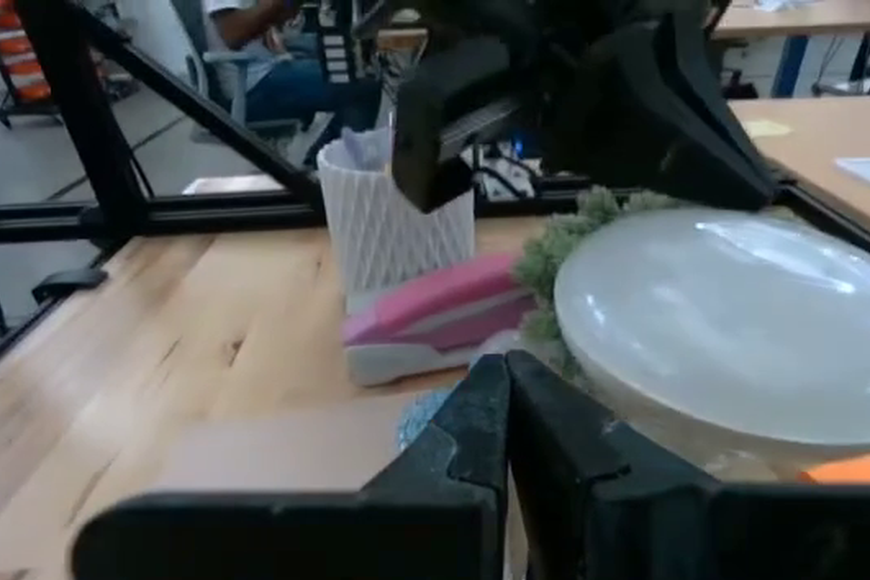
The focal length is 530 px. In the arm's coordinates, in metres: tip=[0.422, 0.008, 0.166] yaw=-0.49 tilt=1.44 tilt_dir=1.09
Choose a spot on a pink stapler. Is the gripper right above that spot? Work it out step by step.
Pink stapler: pixel (431, 312)
Going straight down, the gripper lands: below the image
Error right in the image ≈ -0.030 m
Error up in the image ≈ 0.206 m
Image right, in the arm's axes = (cos(yaw), sin(yaw)) = (cos(-0.49), sin(-0.49)) = (0.882, -0.471)
Image up, in the arm's axes = (-sin(yaw), cos(yaw)) = (0.471, 0.882)
Move = error right × image right + error up × image up = -0.030 × (0.882, -0.471) + 0.206 × (0.471, 0.882) = (0.071, 0.196) m
New position = tip + move = (0.422, 0.008) + (0.071, 0.196) = (0.493, 0.204) m
Distance to move = √(0.071² + 0.196²) = 0.208 m
Lined up (within 0.02 m)? 0.208 ≥ 0.02, so no
